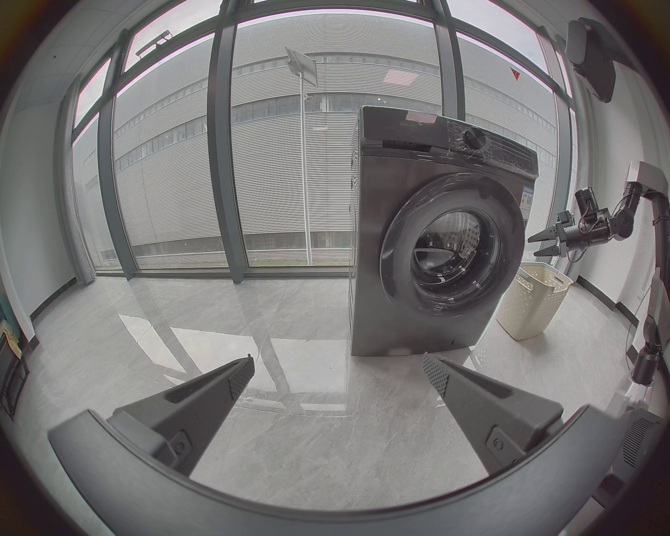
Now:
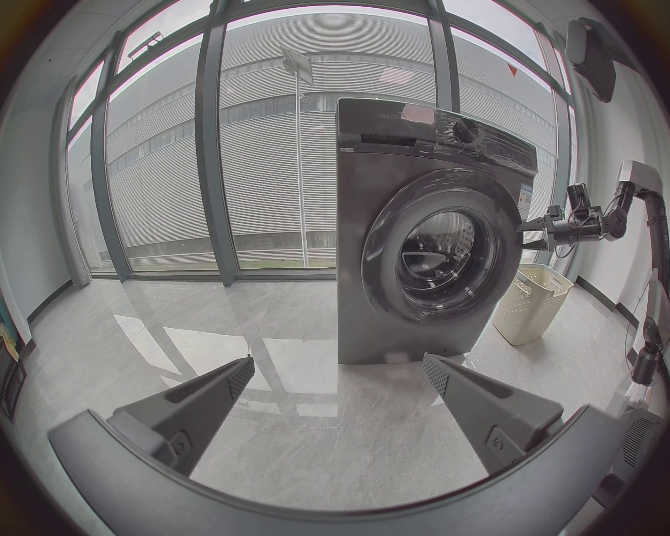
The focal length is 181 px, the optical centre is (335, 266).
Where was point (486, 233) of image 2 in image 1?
[492, 231]
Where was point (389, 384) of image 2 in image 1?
[401, 375]
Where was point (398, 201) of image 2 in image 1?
[414, 201]
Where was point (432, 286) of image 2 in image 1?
[443, 280]
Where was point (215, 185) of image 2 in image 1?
[227, 183]
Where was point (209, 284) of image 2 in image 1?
[219, 281]
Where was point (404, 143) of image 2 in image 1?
[420, 149]
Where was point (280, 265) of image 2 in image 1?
[290, 263]
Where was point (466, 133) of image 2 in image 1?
[474, 141]
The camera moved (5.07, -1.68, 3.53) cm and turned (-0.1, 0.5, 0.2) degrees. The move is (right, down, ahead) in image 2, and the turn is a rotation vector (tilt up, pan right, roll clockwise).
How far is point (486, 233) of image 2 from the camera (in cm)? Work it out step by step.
Same point in image 1: (492, 231)
Lens distortion: too large to triangulate
Depth by eye ≈ 41.1 cm
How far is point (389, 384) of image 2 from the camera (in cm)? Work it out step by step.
Same point in image 1: (401, 375)
Lens distortion: too large to triangulate
Depth by eye ≈ 58.3 cm
